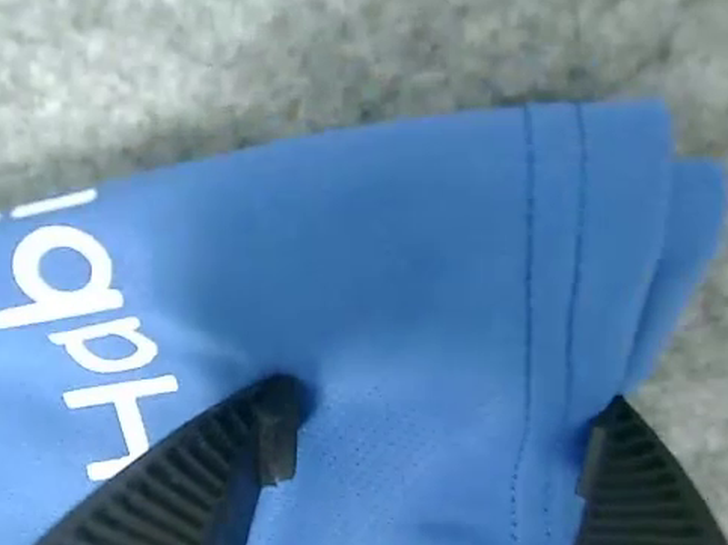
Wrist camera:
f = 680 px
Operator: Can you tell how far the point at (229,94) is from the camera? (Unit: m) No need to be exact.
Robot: approximately 0.09 m
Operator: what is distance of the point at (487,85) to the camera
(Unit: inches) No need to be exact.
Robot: approximately 4 in
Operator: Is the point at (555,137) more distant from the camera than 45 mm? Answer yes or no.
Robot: yes
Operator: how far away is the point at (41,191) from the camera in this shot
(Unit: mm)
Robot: approximately 101 mm
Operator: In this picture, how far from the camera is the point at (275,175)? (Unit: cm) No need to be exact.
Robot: approximately 10 cm
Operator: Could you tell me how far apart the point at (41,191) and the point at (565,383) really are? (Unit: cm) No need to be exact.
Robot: approximately 9 cm
